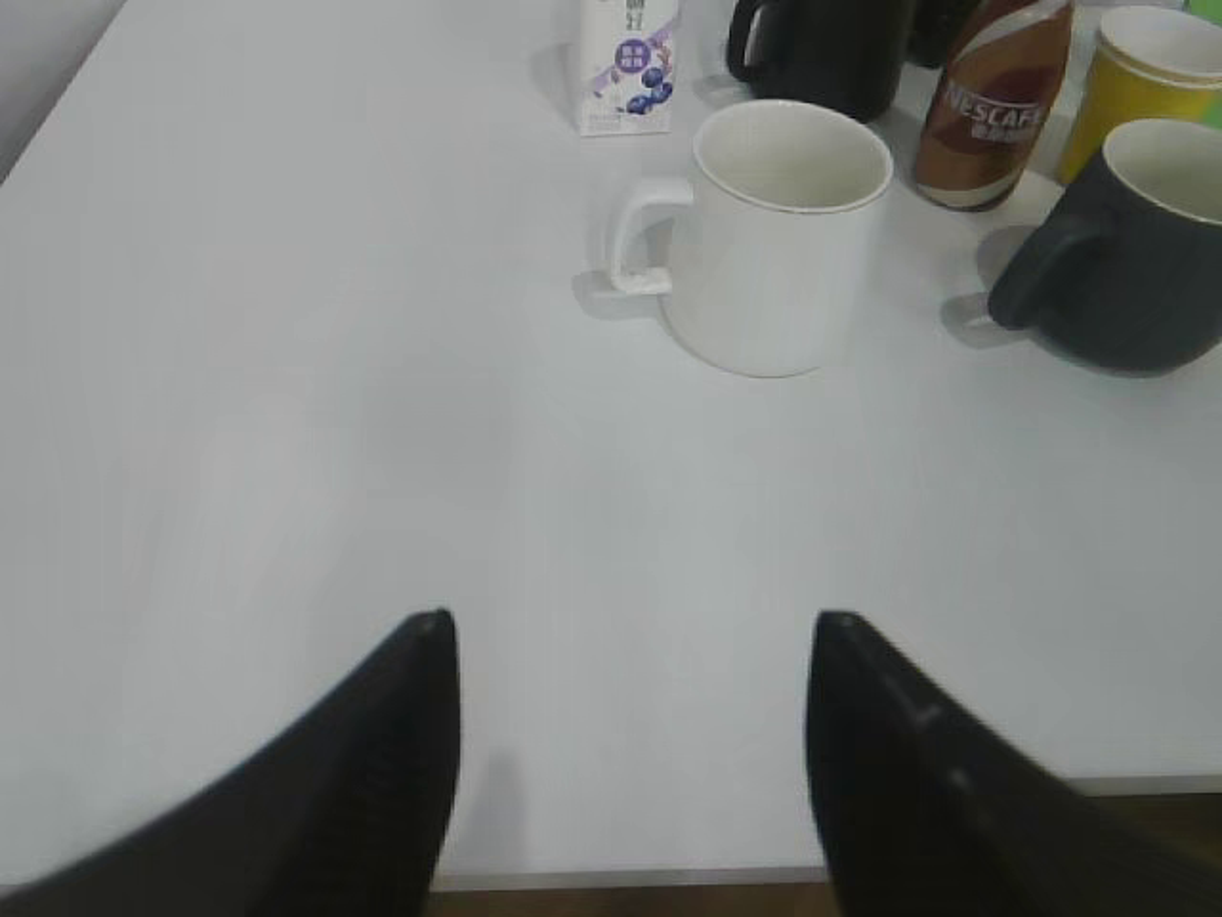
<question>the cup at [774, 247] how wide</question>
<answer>about 10.1 cm</answer>
